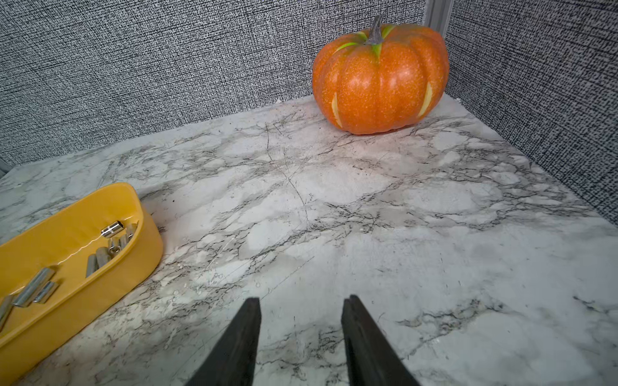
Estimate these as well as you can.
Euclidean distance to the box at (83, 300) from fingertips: 0.290 metres
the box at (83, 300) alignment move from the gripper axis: 0.243 metres left and 0.125 metres down
